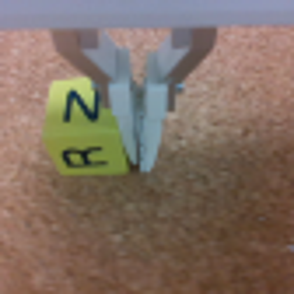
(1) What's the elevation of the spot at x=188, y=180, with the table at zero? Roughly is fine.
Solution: 0.00m.
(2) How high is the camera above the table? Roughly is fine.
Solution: 0.15m.
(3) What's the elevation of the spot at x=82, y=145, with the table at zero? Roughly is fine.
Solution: 0.03m.
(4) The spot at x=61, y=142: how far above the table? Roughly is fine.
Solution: 0.03m.
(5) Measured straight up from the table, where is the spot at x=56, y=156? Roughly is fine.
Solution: 0.02m.
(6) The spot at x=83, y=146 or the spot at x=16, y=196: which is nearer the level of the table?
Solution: The spot at x=16, y=196.
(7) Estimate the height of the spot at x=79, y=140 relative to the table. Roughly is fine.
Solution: 0.03m.
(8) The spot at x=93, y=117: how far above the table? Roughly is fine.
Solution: 0.04m.
